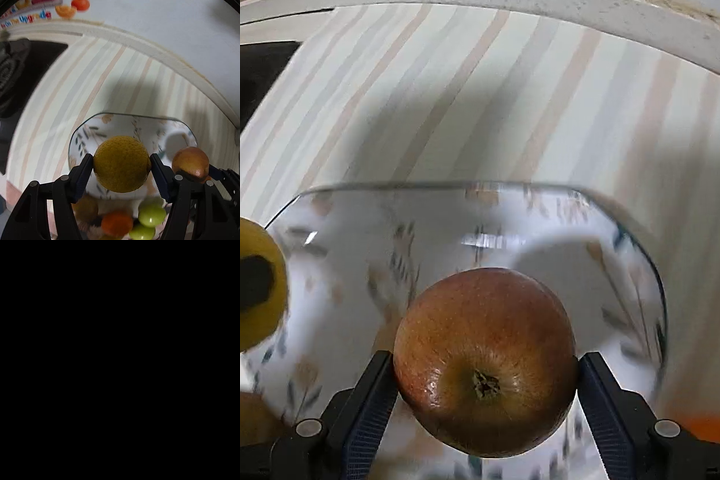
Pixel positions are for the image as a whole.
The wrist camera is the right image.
10 cm wide hole, the red-brown apple at column 484, row 362 pass or not
Return a boolean.
Answer: True
What's the depth to the red-brown apple at column 484, row 362?
Answer: 9.5 cm
